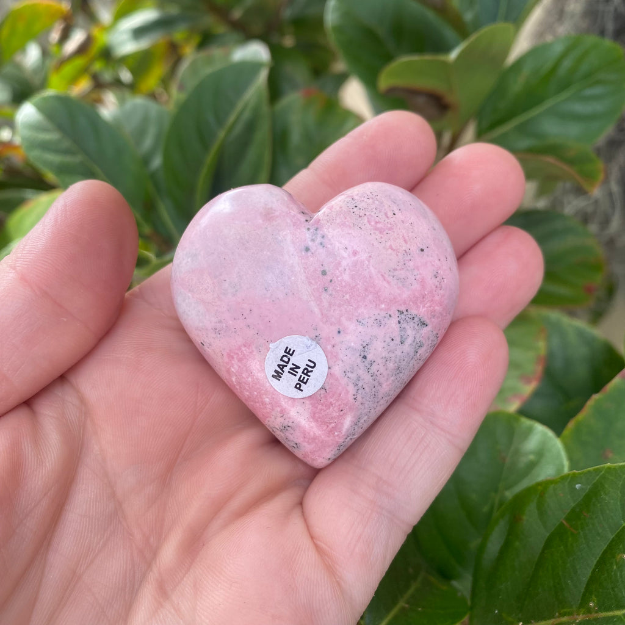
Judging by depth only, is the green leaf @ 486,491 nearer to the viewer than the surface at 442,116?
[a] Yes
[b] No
a
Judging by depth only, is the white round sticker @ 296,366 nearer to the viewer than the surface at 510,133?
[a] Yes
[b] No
a
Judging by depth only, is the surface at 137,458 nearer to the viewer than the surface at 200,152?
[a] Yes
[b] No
a
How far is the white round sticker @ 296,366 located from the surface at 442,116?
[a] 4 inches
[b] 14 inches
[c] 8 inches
a
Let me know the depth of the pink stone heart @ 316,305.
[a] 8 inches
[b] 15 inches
a
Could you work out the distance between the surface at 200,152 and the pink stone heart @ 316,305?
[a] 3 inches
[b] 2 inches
a
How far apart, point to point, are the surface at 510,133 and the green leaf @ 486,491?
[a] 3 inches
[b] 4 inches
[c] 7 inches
b
